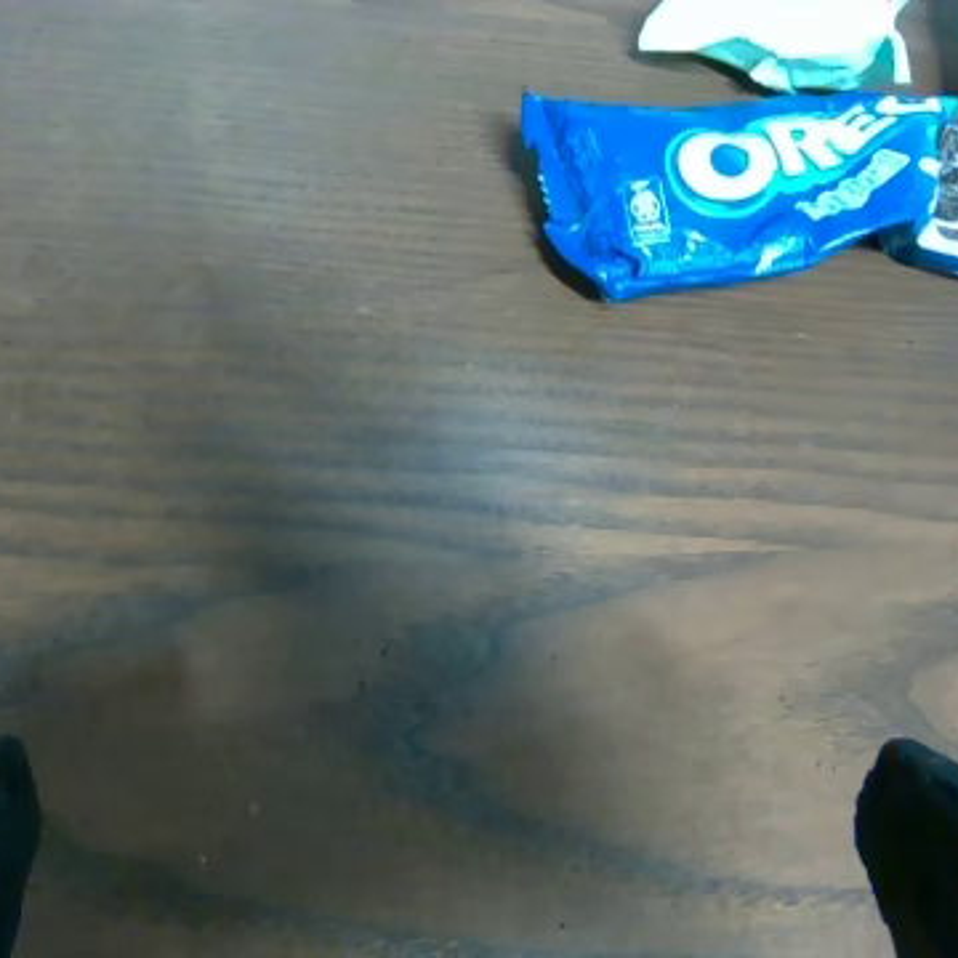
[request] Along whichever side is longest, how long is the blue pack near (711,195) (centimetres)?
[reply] 10.5 centimeters
